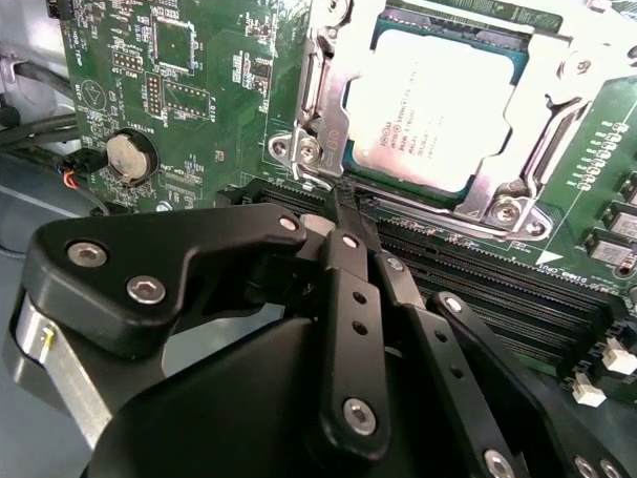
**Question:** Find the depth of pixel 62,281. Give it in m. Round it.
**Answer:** about 0.06 metres

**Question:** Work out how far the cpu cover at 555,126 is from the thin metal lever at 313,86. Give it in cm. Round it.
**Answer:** about 7 centimetres

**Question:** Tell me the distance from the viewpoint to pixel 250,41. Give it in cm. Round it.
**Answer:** about 14 centimetres

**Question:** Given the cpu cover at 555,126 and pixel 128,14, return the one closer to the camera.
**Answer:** the cpu cover at 555,126

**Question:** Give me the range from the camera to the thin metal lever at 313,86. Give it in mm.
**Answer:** about 134 millimetres

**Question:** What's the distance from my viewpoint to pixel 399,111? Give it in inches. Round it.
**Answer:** about 5 inches

